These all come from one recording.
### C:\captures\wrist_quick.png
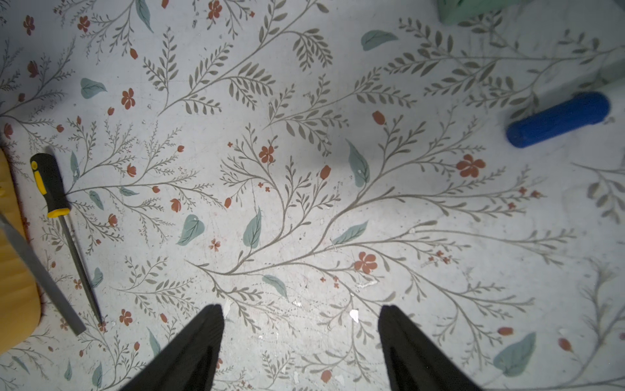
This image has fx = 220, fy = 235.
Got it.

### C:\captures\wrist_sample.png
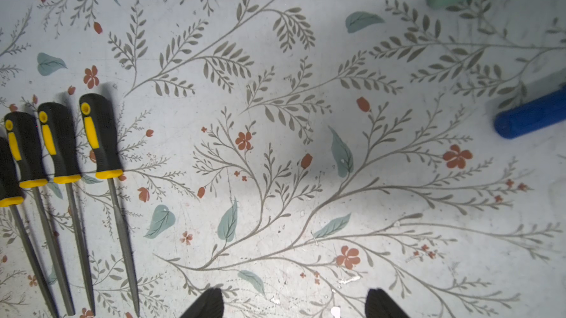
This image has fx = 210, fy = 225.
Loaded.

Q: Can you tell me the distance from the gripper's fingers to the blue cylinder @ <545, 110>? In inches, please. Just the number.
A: 6.2
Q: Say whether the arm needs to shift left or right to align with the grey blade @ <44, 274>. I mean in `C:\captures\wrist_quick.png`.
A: left
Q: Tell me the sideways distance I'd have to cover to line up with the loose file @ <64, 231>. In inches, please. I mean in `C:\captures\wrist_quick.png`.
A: left by 9.9
